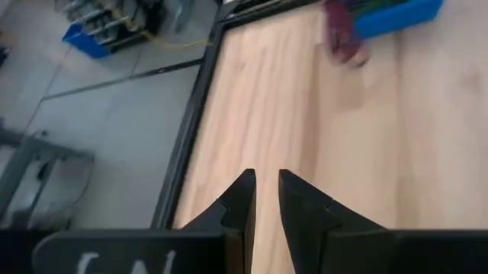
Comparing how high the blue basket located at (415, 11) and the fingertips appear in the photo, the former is higher.
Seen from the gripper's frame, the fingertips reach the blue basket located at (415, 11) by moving 24.1 cm to the right, 11.0 cm up and 30.9 cm forward.
